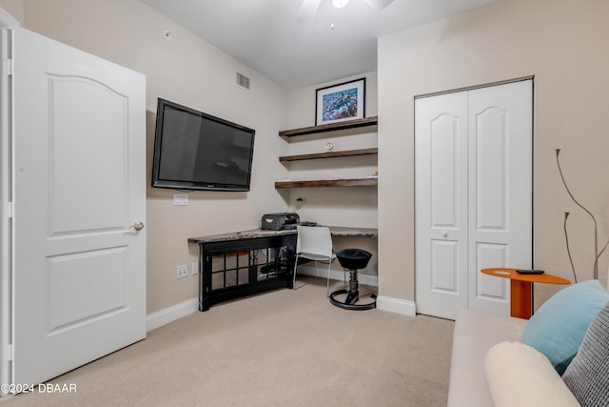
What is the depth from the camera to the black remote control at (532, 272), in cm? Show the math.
Edge pixels: (516, 272), (545, 272)
Actual size across the line of sight ≈ 20.2 cm
Size in the image = 545 − 516 = 29 px
Focal length ≈ 270 px
Depth = focal length × actual size / size in the image = 270 × 20.2 / 29 = 188.1 cm
